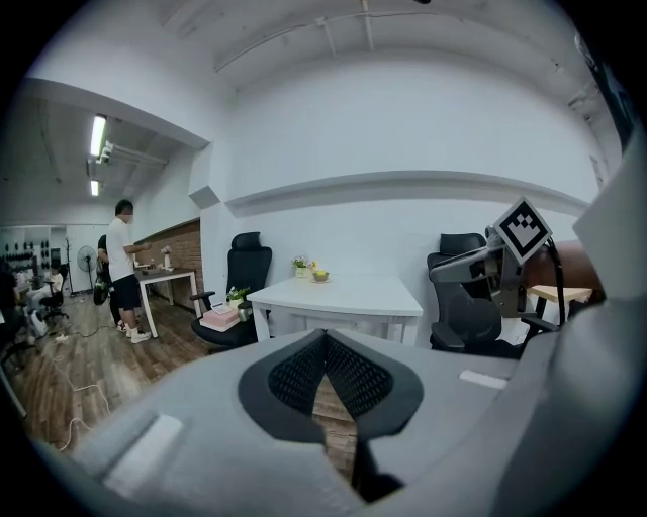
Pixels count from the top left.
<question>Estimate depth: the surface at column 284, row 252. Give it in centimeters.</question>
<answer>That's 133.0 cm.</answer>
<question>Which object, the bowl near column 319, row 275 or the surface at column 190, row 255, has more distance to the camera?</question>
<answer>That would be the surface at column 190, row 255.</answer>
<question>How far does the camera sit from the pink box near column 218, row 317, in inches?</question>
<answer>Roughly 37.0 in from the viewpoint.</answer>
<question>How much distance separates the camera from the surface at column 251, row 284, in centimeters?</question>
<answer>Around 126.2 cm.</answer>
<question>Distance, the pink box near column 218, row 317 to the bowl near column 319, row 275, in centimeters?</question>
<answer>Close to 80.6 cm.</answer>
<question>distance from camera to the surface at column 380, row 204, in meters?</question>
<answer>Somewhere near 1.069 m.</answer>
